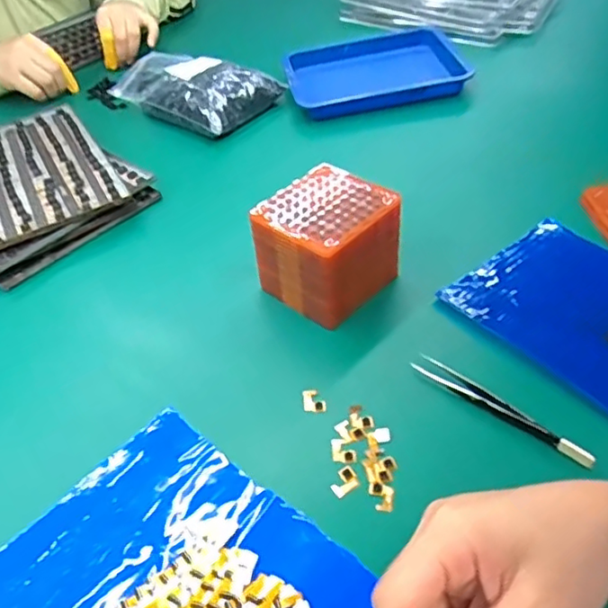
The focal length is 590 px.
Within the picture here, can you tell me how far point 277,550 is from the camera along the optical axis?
1.132 feet

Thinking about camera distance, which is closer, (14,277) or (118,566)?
(118,566)

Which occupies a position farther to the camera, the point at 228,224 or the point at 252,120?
the point at 252,120

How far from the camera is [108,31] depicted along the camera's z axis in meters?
0.829

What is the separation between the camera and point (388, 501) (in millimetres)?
359

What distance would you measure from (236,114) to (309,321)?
13.11 inches

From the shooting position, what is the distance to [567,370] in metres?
0.404

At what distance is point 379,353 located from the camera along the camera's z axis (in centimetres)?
44.6

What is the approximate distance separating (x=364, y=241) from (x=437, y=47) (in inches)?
17.53

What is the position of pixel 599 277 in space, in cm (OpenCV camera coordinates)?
(23.2, -2.1, 46.5)

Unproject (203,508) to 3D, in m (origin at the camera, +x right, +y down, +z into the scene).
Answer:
(-0.062, 0.127, 0.367)

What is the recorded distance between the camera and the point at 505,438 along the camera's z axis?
0.381 meters

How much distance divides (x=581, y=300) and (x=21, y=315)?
1.532 ft

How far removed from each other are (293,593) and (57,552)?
14.9 cm

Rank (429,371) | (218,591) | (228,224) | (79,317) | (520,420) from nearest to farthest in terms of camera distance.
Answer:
(218,591), (520,420), (429,371), (79,317), (228,224)

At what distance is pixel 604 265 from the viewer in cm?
47.4

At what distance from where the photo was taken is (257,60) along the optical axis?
91.8cm

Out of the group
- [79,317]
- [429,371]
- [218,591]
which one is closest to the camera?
[218,591]

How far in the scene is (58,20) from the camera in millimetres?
1014

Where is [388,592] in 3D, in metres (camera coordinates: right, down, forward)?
(0.033, 0.111, 0.229)

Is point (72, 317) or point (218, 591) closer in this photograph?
point (218, 591)

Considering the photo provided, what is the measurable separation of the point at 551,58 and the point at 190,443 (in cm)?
65.1

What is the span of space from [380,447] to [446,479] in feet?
0.151
